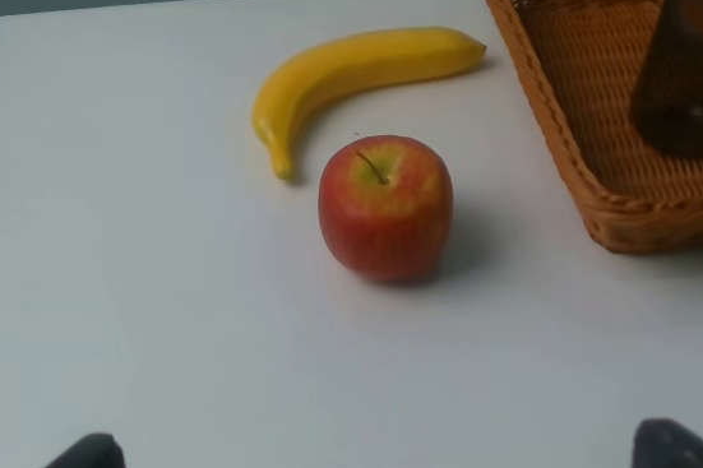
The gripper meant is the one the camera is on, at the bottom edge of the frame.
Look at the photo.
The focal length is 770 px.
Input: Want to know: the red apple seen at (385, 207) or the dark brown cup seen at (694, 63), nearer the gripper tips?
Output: The red apple
